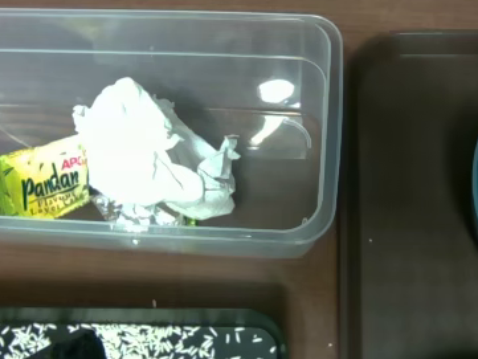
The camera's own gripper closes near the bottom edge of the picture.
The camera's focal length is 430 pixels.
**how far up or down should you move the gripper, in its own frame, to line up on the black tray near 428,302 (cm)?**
down by 11.3 cm

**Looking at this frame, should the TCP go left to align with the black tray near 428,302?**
nope

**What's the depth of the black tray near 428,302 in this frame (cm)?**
28.1 cm

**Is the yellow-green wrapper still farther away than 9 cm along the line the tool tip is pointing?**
yep

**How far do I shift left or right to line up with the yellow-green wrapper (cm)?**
left by 18.6 cm

